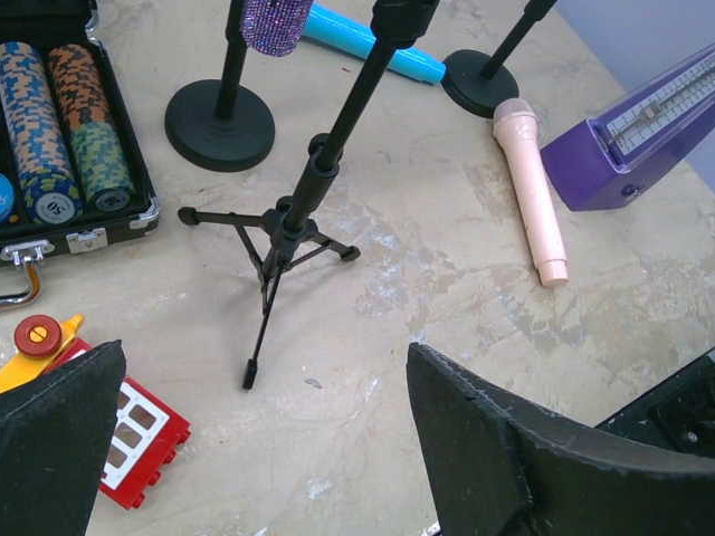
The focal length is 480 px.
The axial distance from the jaws to the black tripod at (400, 34) is 123 mm.
Relative to the end effector, the black tripod at (400, 34) falls on the right.
